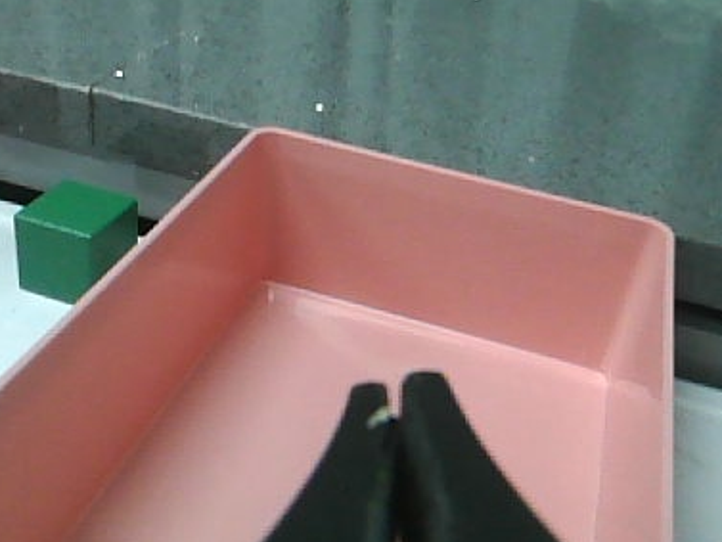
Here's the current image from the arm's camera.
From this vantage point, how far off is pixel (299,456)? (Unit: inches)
17.8in
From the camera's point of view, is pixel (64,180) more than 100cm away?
nope
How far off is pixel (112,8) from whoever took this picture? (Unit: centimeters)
67.9cm
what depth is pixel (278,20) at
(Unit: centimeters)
70.6cm
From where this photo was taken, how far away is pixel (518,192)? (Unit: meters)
0.496m
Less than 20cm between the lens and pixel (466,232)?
nope
